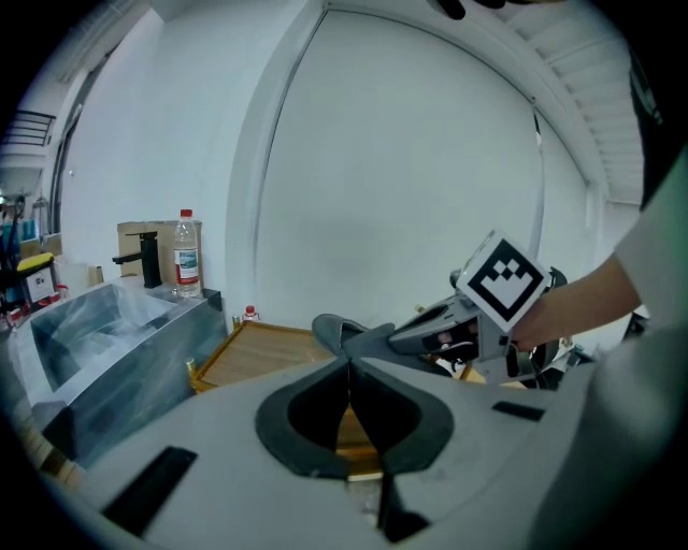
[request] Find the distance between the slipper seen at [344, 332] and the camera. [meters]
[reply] 0.275 m from the camera.
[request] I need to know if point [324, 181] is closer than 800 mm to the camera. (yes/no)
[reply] Yes.
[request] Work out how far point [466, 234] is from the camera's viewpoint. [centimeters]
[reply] It's roughly 69.5 cm from the lens.
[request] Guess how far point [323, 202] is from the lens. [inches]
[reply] Estimated at 22.7 in.
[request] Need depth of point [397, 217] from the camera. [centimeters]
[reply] Point [397, 217] sits about 62.9 cm away.
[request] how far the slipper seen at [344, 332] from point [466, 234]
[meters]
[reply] 0.799 m or so.
